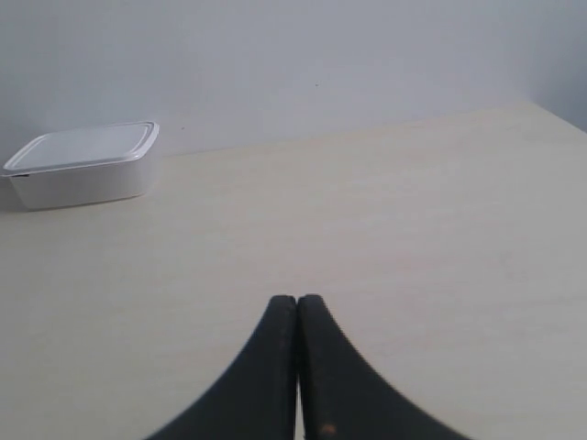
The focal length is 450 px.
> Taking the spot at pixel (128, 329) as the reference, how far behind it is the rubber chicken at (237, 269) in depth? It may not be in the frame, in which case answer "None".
None
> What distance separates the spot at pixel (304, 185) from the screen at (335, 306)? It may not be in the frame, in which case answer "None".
None
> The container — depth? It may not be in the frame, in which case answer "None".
The camera is 22.6 inches from the container.
